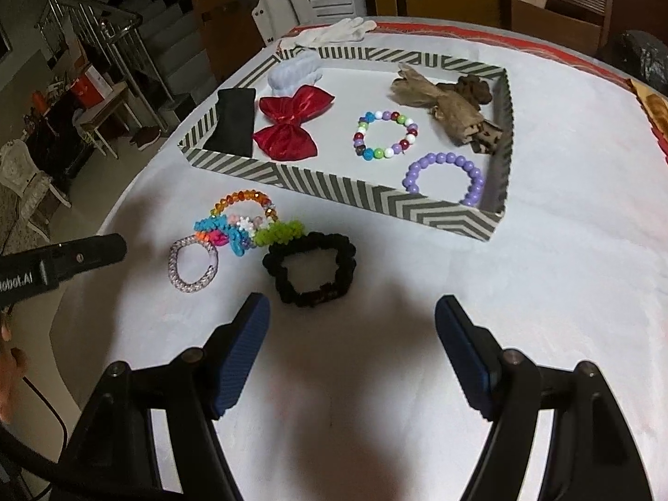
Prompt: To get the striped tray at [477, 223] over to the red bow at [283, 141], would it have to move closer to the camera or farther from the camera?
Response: farther

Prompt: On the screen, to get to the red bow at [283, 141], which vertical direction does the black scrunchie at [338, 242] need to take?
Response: up

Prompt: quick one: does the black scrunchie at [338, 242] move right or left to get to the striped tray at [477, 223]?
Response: right

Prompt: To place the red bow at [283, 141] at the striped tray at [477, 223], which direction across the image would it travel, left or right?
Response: right

